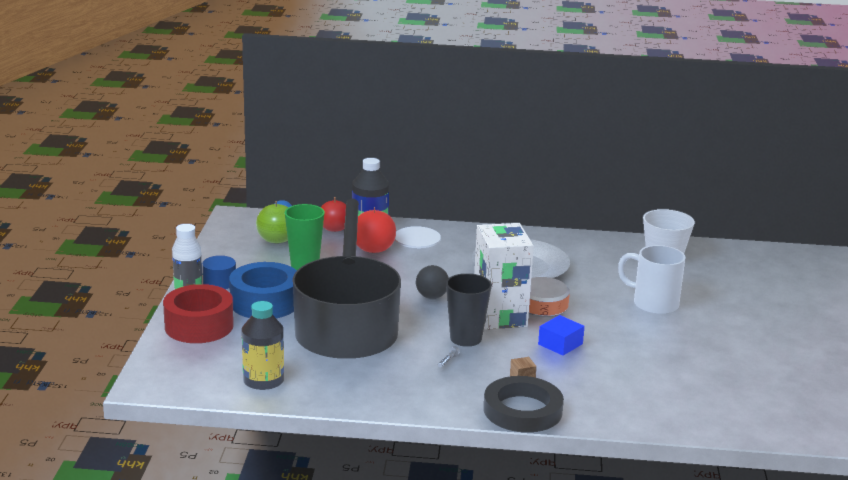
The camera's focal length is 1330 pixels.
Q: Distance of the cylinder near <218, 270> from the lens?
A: ~2.22 m
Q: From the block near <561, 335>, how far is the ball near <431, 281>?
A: ~0.25 m
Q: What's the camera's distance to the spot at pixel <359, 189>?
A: ~2.40 m
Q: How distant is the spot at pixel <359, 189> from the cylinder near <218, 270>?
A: ~0.32 m
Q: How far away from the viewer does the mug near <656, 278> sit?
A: ~2.19 m
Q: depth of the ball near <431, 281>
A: ~2.20 m
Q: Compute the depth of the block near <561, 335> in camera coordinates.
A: ~2.07 m
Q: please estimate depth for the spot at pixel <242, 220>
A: ~2.50 m
